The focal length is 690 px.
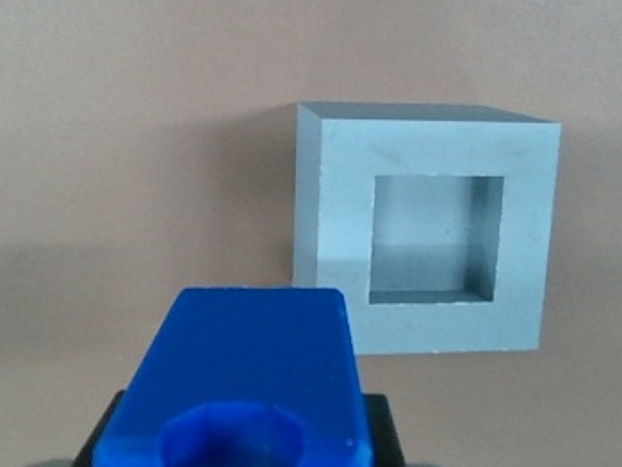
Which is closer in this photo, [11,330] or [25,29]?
[25,29]

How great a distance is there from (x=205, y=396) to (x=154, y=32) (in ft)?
0.703

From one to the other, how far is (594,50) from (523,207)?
12.0cm

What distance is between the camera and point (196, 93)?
1.006 feet

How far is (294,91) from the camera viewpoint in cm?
31.2

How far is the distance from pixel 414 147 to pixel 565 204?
5.41 inches

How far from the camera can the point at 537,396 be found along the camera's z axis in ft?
1.219

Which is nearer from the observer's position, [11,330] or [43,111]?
[43,111]

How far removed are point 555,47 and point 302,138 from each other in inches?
5.18

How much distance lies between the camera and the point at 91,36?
11.58 inches

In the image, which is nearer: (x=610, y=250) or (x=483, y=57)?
(x=483, y=57)

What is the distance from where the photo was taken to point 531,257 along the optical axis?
26.2cm

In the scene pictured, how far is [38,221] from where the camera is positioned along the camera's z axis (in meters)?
0.313

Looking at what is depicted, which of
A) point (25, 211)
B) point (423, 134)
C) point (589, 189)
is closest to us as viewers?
point (423, 134)

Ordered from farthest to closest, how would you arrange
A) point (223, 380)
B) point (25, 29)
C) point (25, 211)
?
point (25, 211), point (25, 29), point (223, 380)

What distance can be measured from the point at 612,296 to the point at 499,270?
0.133 meters

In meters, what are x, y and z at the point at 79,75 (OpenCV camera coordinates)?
(-0.103, -0.070, 0.298)

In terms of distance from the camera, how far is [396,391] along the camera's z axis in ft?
1.179

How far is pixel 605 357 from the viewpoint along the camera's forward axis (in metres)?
0.371

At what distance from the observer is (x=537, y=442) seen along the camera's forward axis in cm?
37.9

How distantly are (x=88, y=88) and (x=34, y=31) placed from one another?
0.033m

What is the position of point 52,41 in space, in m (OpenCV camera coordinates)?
(-0.113, -0.084, 0.292)

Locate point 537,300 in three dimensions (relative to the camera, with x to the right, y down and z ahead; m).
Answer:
(0.087, 0.025, 0.267)
